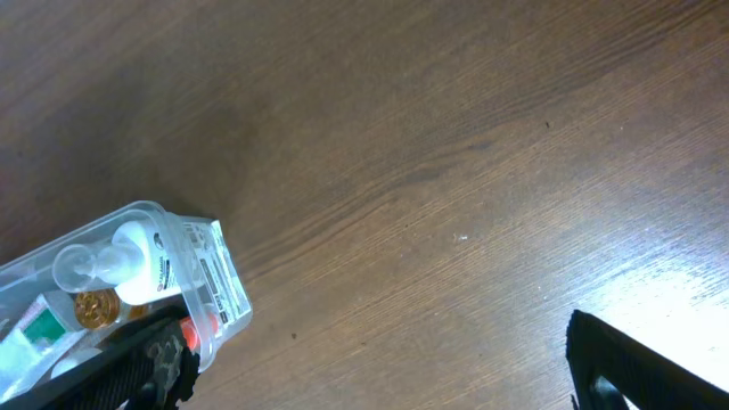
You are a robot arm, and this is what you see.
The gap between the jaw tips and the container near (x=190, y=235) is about 25cm.
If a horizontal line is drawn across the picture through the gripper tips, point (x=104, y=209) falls above it.
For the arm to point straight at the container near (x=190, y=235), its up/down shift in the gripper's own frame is 8cm down.
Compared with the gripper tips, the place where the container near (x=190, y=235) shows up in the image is higher.
